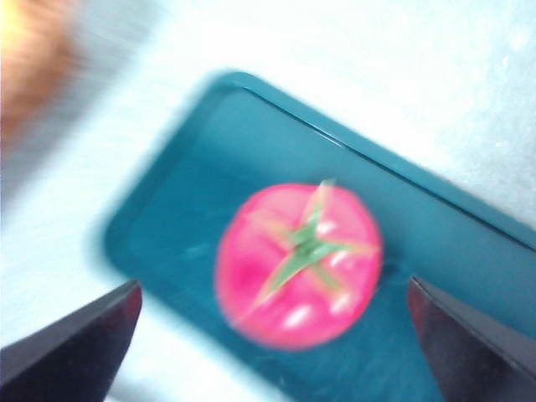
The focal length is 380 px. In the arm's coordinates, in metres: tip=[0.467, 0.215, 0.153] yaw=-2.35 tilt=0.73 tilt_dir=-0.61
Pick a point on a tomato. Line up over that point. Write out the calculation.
Tomato: at (298, 265)
Spot straight below the gripper: (290, 302)
Offset right in the image ~ 0.004 m
Offset up in the image ~ 0.016 m
Image right, in the arm's axes = (cos(yaw), sin(yaw)) = (cos(-2.35), sin(-2.35)) = (-0.703, -0.711)
Image up, in the arm's axes = (-sin(yaw), cos(yaw)) = (0.711, -0.703)
Move = offset right * image right + offset up * image up = 0.004 * (-0.703, -0.711) + 0.016 * (0.711, -0.703) = (0.009, -0.014) m
Goal = tip + move = (0.467, 0.215) + (0.009, -0.014) = (0.476, 0.201) m
Distance to move = sqrt(0.009**2 + (-0.014)**2) = 0.017 m
Lined up before moving (within 0.02 m)? 0.017 < 0.02, so yes
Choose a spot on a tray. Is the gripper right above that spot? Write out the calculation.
Tray: at (167, 209)
Spot straight below the gripper: (290, 302)
Offset right in the image ~ -0.087 m
Offset up in the image ~ 0.064 m
Image right, in the arm's axes = (cos(yaw), sin(yaw)) = (cos(-2.35), sin(-2.35)) = (-0.703, -0.711)
Image up, in the arm's axes = (-sin(yaw), cos(yaw)) = (0.711, -0.703)
Move = offset right * image right + offset up * image up = -0.087 * (-0.703, -0.711) + 0.064 * (0.711, -0.703) = (0.107, 0.017) m
Goal = tip + move = (0.467, 0.215) + (0.107, 0.017) = (0.574, 0.232) m
Distance to move = sqrt(0.107**2 + 0.017**2) = 0.108 m
Lined up (within 0.02 m)? 0.108 >= 0.02, so no
